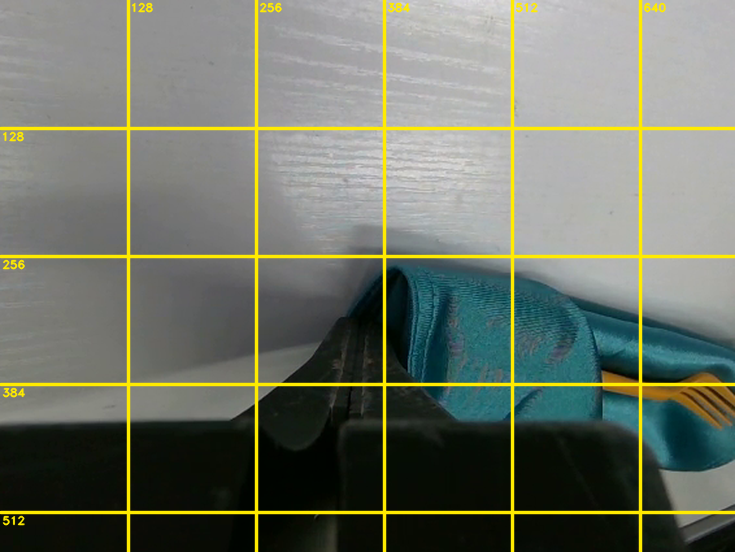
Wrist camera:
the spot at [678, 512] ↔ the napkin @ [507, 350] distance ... 37.6 centimetres
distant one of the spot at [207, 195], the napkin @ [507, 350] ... the napkin @ [507, 350]
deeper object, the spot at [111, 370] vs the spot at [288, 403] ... the spot at [111, 370]
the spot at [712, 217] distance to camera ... 19.6 centimetres
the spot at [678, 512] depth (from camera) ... 41.1 centimetres
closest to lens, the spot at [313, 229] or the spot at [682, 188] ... the spot at [313, 229]
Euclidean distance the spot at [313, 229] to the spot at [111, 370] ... 6.2 centimetres
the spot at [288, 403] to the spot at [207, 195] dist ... 5.2 centimetres
